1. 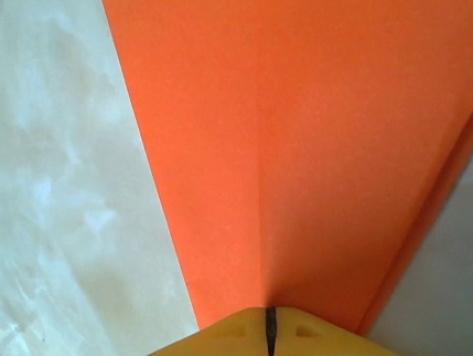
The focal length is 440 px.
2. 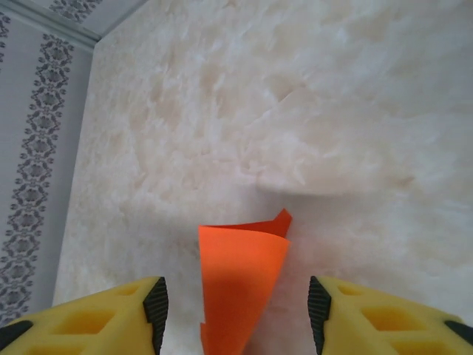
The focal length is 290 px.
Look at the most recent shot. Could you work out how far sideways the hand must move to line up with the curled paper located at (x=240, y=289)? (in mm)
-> Right 3 mm.
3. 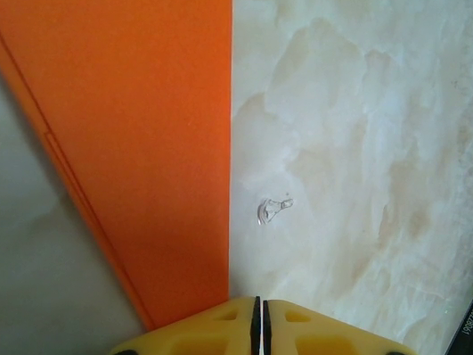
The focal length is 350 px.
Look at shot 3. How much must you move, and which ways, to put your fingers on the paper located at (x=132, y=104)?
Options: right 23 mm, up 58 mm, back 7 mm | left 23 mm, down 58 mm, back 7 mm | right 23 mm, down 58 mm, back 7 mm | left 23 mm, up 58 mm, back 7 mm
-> left 23 mm, up 58 mm, back 7 mm
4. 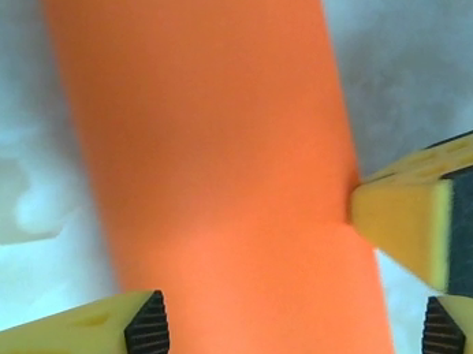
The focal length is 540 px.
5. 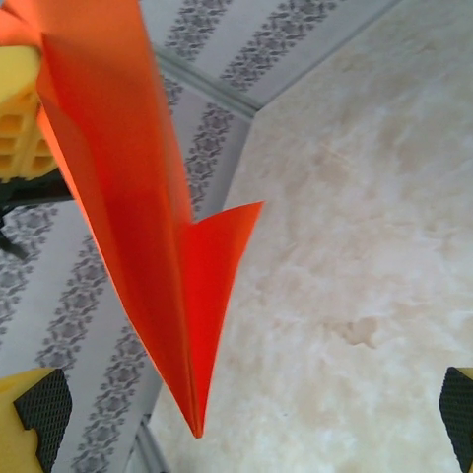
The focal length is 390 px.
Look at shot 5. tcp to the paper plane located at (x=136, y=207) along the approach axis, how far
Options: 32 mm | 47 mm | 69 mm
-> 69 mm
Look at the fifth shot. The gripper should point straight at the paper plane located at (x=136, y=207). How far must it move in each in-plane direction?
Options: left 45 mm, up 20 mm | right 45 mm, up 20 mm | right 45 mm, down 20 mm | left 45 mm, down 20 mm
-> left 45 mm, up 20 mm
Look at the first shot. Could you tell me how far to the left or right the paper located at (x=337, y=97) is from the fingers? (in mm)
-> Right 11 mm.
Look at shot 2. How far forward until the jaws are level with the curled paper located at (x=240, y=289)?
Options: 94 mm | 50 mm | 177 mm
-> 94 mm
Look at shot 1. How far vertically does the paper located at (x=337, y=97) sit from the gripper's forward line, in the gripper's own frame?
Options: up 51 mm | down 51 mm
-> up 51 mm
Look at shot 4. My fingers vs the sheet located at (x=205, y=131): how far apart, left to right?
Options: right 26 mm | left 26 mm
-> left 26 mm
